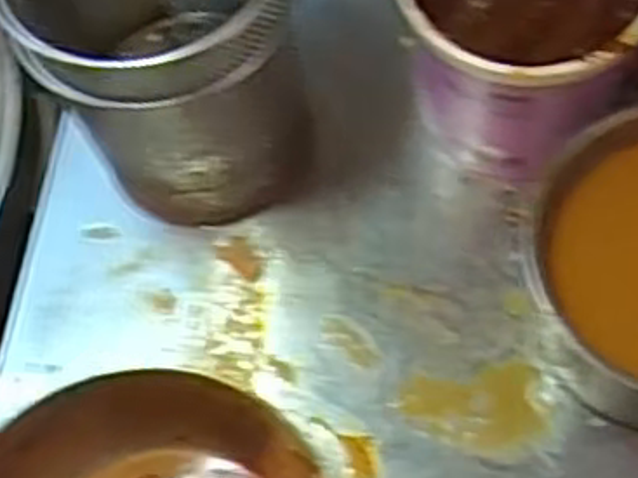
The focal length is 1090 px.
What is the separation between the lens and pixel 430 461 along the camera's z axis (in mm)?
640

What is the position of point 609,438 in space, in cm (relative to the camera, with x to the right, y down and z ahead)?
(16.9, 11.7, 62.6)

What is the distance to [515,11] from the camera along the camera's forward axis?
0.650 meters

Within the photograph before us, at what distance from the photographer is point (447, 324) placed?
2.238 ft

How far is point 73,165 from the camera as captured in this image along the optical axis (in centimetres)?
72.4

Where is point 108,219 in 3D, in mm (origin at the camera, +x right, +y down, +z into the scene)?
(-137, -12, 721)

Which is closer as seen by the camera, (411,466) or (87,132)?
(411,466)

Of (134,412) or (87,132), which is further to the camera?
(87,132)

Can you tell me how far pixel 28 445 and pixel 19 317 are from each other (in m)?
0.139

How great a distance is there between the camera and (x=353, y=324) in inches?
27.08

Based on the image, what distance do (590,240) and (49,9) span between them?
377 millimetres

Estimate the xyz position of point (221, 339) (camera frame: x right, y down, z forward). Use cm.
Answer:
(-6.0, 6.3, 68.3)

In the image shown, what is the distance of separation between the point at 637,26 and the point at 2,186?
416mm

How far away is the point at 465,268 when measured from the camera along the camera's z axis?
696 millimetres

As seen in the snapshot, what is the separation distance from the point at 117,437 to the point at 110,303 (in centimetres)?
12.2

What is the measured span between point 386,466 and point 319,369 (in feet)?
0.241

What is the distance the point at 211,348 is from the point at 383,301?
11.3 cm

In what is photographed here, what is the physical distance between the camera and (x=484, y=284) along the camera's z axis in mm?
692

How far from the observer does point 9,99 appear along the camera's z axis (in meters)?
0.745

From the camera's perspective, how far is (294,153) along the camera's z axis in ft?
2.459
